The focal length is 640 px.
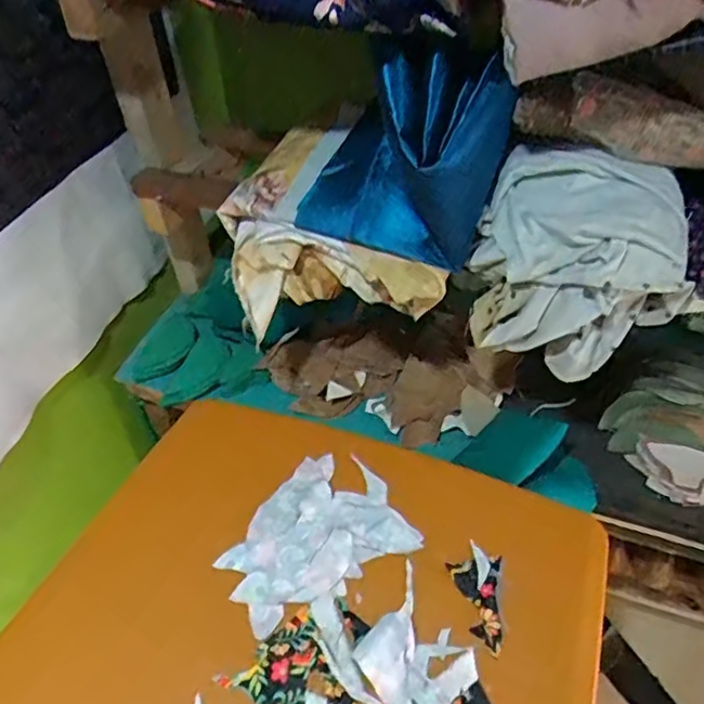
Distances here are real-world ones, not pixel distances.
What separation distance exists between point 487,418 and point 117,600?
559 mm

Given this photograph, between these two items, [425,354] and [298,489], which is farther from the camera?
[425,354]

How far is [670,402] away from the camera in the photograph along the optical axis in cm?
75.3

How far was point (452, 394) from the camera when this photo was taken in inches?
32.31

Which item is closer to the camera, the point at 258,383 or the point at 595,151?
the point at 595,151

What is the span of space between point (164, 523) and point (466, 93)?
0.667m

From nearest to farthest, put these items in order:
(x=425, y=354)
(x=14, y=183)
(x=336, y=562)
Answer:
(x=336, y=562) < (x=14, y=183) < (x=425, y=354)

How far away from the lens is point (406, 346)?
2.930 ft

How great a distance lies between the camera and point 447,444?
0.798 m

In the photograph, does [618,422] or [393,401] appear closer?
[618,422]

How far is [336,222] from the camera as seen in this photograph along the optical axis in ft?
2.071

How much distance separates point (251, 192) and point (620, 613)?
1.007 meters

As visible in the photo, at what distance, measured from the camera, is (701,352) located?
845mm

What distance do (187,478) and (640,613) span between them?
2.791ft

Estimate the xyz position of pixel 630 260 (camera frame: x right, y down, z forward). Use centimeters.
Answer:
(23.8, -7.8, 54.5)

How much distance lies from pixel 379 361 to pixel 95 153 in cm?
47.0

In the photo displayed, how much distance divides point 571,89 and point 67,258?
2.150 feet

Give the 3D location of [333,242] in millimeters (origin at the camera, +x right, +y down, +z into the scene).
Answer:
(-19, -110, 637)

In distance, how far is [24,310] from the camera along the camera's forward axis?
803 millimetres

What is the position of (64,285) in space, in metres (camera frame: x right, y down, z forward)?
(-0.387, -0.090, 0.858)

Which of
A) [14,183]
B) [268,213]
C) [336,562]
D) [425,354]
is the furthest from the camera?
[425,354]

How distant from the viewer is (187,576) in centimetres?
89.5

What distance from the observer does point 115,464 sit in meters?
1.011
